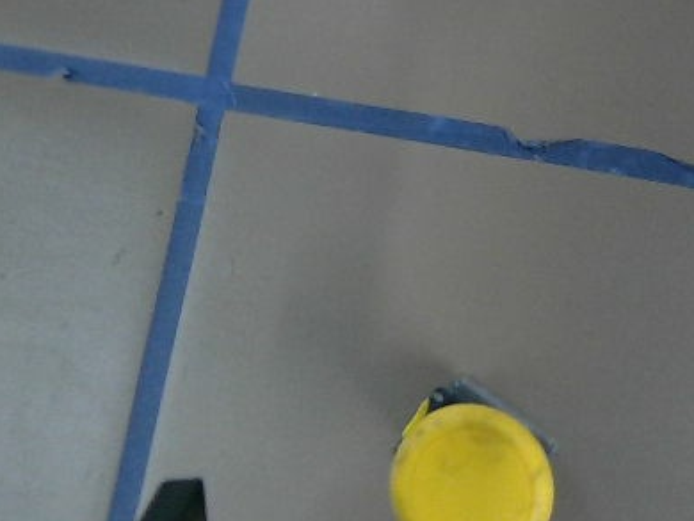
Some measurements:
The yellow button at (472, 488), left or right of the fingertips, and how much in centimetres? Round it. 1 cm to the right
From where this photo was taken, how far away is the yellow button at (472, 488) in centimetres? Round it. 21 cm
